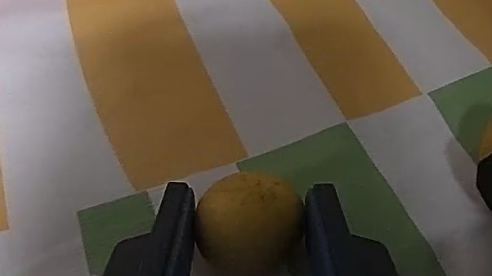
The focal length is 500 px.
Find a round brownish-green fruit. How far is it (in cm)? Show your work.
Location: (248, 217)
Edges: (209, 261), (287, 183)
Size in the image = √((287 - 209)² + (261 - 183)²) = 110 px
True size ≈ 2.6 cm
Distance = focal length × true size / size in the image = 500 × 2.6 / 110 = 11.8 cm
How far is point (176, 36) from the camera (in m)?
0.175
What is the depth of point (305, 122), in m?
0.153
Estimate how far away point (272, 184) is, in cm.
11.7
